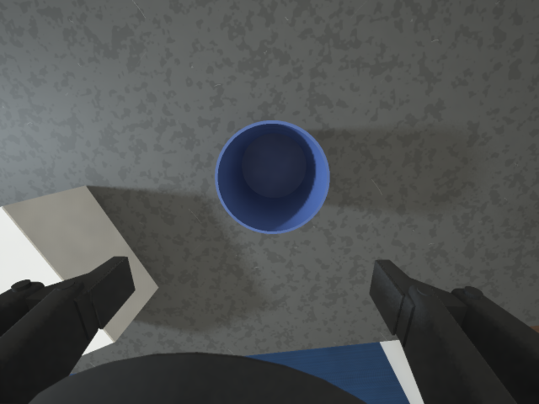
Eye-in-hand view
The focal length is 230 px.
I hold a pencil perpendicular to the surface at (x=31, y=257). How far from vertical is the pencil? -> 0°.
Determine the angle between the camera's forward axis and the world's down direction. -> 16°.
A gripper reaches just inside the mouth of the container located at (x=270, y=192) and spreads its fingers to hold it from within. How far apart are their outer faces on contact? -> 76mm.
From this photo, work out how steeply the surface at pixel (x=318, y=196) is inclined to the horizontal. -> 87°.
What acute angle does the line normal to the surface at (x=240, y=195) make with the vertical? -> 86°.
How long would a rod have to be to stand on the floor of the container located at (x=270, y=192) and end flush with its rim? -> 79mm.
